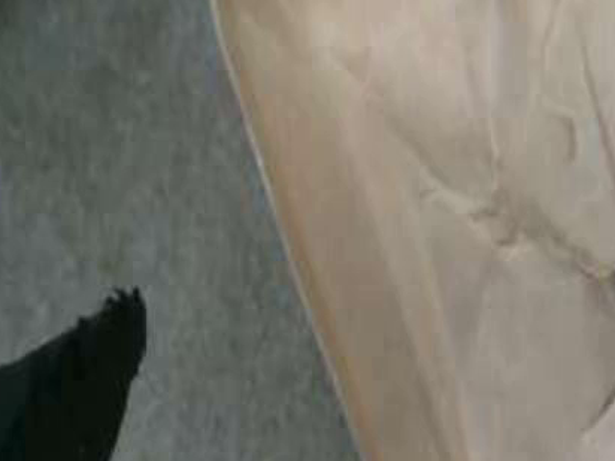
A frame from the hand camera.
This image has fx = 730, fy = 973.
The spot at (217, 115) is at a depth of 7.0in.
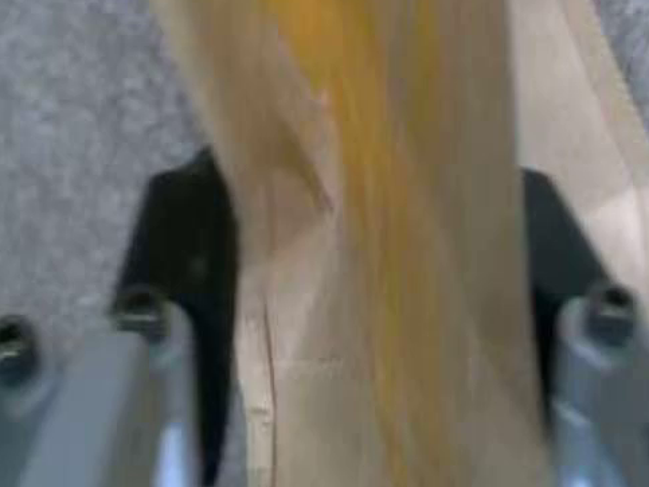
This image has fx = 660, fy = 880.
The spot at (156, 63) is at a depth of 5.6in.
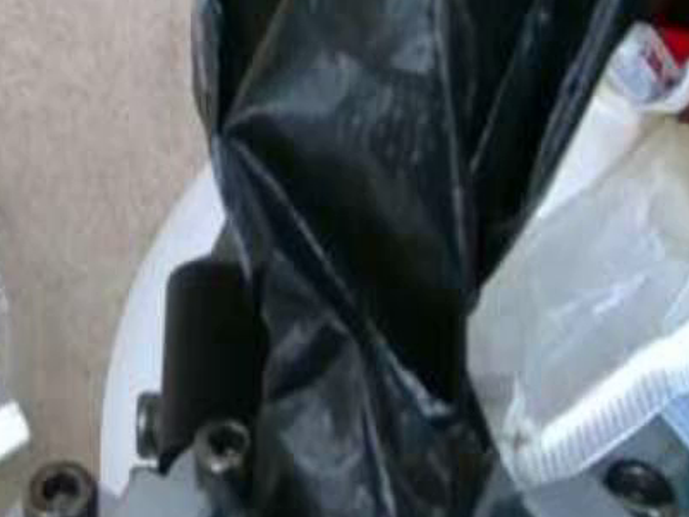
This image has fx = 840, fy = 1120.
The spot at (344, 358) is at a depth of 3.6in.
